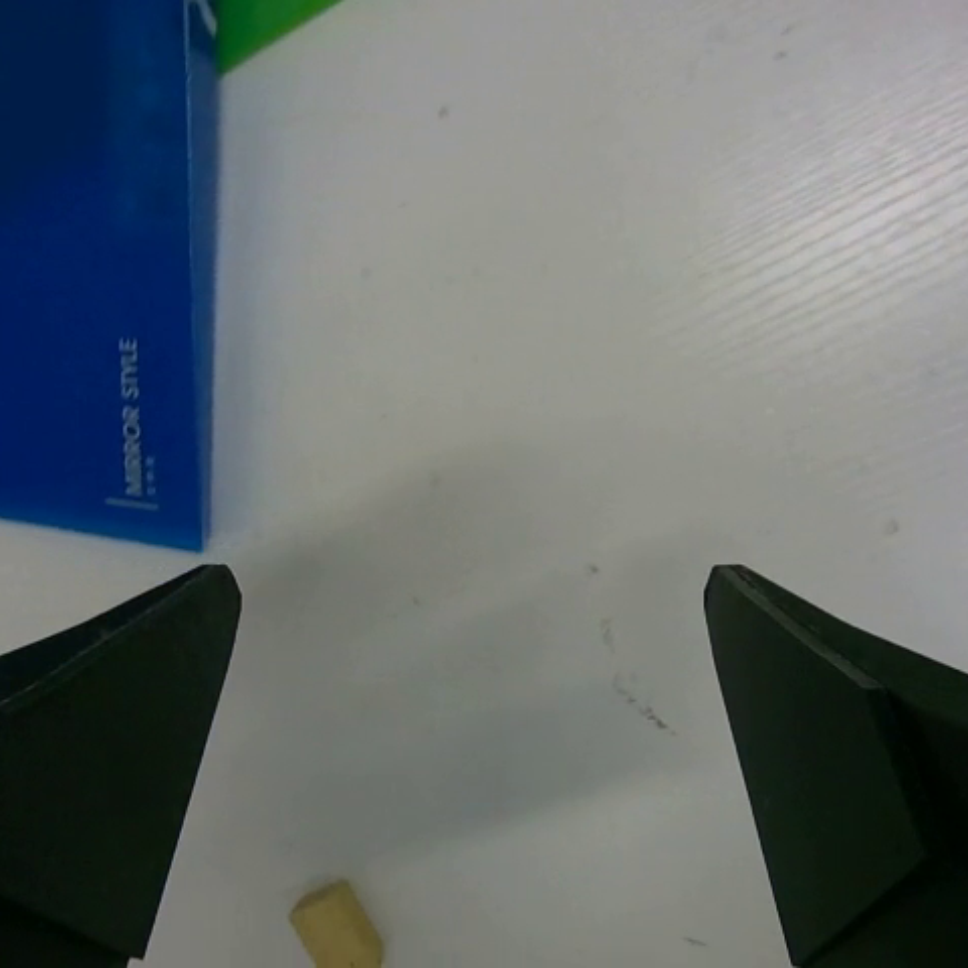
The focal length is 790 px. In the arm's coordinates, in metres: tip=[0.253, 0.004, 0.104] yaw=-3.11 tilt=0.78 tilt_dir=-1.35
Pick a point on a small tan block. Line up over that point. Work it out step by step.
Small tan block: pixel (339, 936)
Going straight down, the gripper lands at: (545, 506)
Gap right in the image ~ -0.074 m
Gap up in the image ~ -0.158 m
Image right, in the arm's axes = (cos(yaw), sin(yaw)) = (cos(-3.11), sin(-3.11)) = (-1.000, -0.032)
Image up, in the arm's axes = (-sin(yaw), cos(yaw)) = (0.032, -1.000)
Move = gap right * image right + gap up * image up = -0.074 * (-1.000, -0.032) + (-0.158) * (0.032, -1.000) = (0.069, 0.160) m
Target = tip + move = (0.253, 0.004) + (0.069, 0.160) = (0.322, 0.164) m
Distance to move = sqrt(0.069**2 + 0.160**2) = 0.174 m
Lined up already (within 0.02 m)? 0.174 >= 0.02, so no
